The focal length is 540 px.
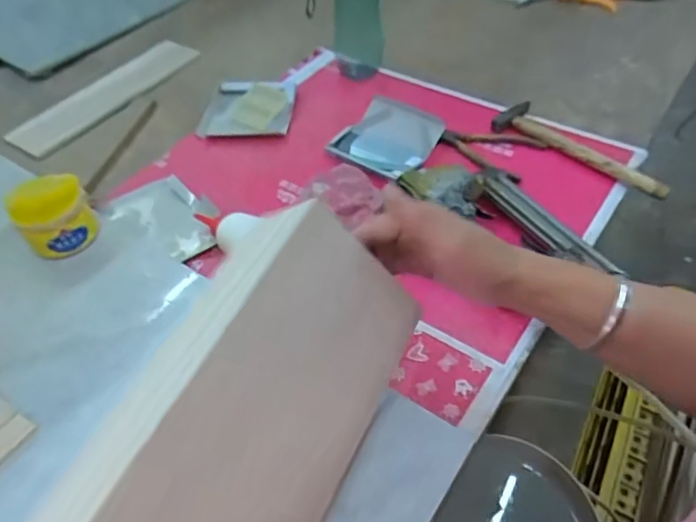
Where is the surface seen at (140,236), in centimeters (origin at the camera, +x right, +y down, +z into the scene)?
(-25.5, -3.0, 66.3)

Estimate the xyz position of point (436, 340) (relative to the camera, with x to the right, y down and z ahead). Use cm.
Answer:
(8.9, 8.0, 53.9)

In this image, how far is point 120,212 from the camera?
0.694m

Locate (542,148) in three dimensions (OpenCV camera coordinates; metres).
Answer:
(0.267, -0.155, 0.739)

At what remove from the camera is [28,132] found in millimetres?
827

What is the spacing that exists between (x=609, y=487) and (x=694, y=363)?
543 millimetres

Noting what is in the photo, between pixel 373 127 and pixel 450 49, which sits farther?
pixel 450 49

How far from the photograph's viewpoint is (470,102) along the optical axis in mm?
851

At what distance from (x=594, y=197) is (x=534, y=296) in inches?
15.59

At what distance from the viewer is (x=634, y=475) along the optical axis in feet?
2.667

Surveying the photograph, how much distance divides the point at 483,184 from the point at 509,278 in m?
0.297

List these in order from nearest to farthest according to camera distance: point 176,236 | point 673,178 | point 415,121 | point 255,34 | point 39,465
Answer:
point 39,465 < point 176,236 < point 415,121 < point 255,34 < point 673,178

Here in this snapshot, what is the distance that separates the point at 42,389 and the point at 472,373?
40.3 cm

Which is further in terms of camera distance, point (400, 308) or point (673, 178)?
point (673, 178)

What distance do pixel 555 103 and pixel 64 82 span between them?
2.615ft

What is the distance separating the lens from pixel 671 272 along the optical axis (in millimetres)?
1599

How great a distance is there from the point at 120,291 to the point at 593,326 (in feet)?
1.541

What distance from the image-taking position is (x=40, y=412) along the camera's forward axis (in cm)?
48.7

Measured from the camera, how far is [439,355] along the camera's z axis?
530 millimetres

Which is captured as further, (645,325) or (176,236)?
(176,236)

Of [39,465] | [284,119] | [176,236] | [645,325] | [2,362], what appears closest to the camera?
[645,325]

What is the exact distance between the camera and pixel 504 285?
15.01 inches

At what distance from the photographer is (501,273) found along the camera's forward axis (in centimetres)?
37.4
